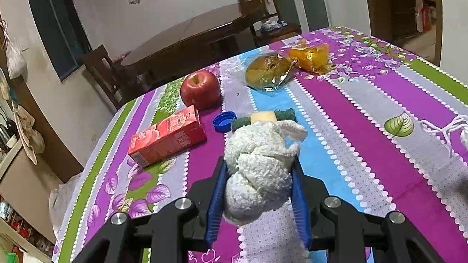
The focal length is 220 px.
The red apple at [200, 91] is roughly 7.7 centimetres across.
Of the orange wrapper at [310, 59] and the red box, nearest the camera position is the red box.
